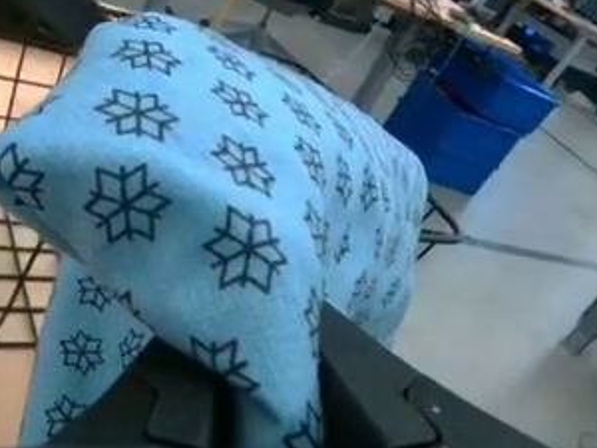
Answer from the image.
Query: What's the distance from my viewpoint to point (325, 126)? No need to be exact. Say it as you would aloud.
Result: One hundred nine millimetres
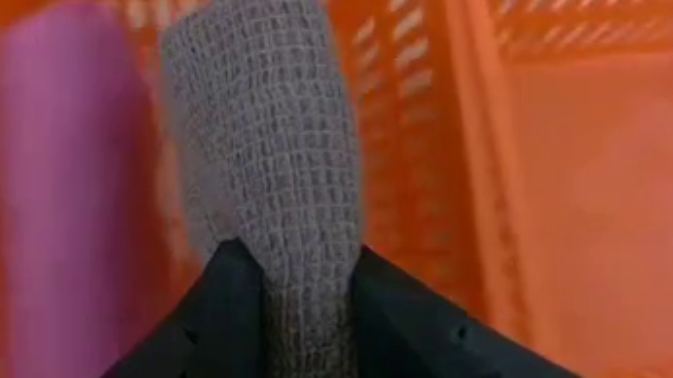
Query: What's the distance from my viewpoint to point (339, 252)? No need to be exact. Say it as you would aloud.
Result: Ninety-three millimetres
